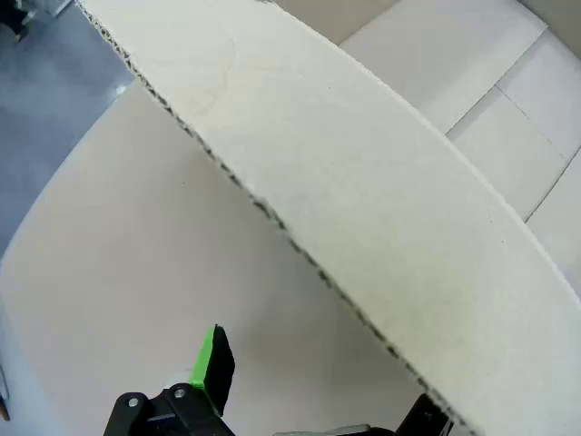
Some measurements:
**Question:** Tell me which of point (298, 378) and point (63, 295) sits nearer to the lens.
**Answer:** point (298, 378)

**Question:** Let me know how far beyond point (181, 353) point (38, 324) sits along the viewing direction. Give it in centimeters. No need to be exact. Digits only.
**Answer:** 4

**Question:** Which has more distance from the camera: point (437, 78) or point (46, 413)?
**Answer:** point (46, 413)

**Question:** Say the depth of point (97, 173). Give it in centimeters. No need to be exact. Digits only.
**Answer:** 31

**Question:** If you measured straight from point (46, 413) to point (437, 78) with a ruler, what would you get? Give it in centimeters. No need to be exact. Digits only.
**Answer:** 58

